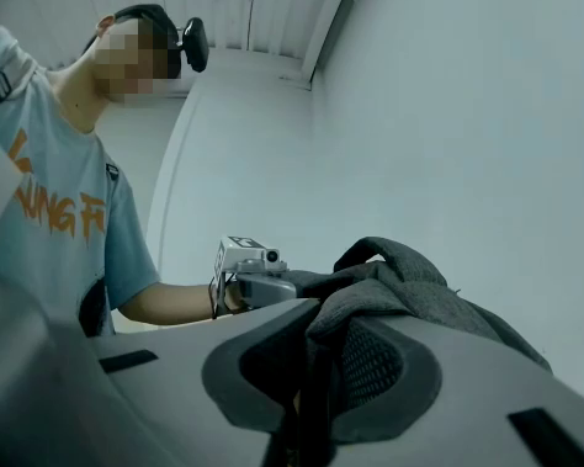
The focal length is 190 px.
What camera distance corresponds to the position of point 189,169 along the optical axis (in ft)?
3.798

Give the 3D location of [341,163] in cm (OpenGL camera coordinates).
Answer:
(27.3, 39.4, -96.4)

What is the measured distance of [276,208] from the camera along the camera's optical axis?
1.223 meters

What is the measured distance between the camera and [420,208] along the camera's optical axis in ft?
1.520

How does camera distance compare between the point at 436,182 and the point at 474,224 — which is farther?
the point at 436,182

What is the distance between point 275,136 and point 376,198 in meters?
0.939

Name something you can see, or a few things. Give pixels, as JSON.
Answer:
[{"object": "backpack", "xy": [405, 284]}]

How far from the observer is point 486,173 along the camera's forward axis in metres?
0.251

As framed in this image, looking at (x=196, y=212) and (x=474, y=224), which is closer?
(x=474, y=224)

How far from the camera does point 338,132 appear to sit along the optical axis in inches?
39.72

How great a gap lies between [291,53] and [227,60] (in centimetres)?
58.8

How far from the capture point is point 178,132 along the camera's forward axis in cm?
116.2

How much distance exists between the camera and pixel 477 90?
21.8 centimetres

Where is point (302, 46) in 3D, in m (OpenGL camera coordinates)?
(0.013, 1.647, -1.179)

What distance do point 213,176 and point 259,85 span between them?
0.871 metres

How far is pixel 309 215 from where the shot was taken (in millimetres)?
1229

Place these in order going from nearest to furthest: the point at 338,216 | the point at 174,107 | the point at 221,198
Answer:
the point at 338,216
the point at 221,198
the point at 174,107

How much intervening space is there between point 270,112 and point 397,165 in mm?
1135
